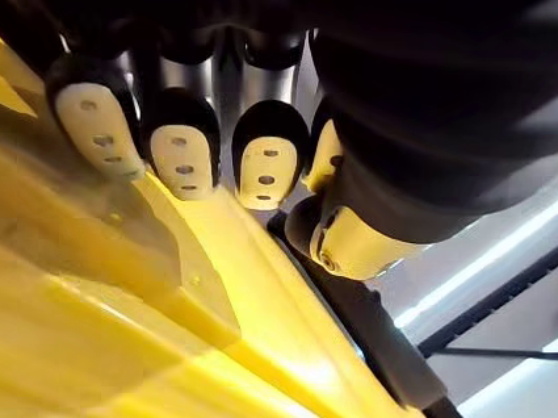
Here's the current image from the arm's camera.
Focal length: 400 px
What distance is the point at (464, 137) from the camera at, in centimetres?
6 centimetres.
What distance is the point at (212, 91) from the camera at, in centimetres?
10 centimetres.
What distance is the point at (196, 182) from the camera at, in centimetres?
11 centimetres.
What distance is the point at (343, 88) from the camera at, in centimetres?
7 centimetres.
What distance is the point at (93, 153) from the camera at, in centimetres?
9 centimetres.
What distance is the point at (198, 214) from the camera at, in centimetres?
19 centimetres.
